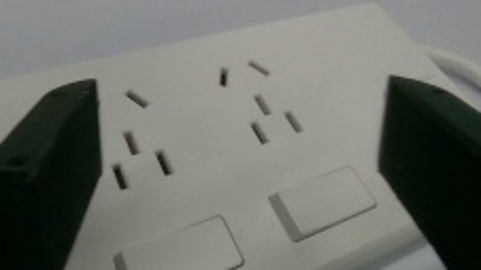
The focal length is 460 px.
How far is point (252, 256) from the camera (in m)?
0.116
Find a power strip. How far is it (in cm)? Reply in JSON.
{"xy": [245, 213], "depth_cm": 12.3}
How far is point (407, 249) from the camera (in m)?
0.150
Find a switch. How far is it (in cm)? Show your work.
Position in the image: (318, 205)
Opposite edges: (312, 179), (332, 224)
Span in the image = √((332 - 312)² + (224 - 179)²) = 49 px
Actual span ≈ 1.3 cm
Distance from the camera = focal length × actual span / span in the image = 460 × 1.3 / 49 = 12.2 cm
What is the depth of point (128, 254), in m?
0.110
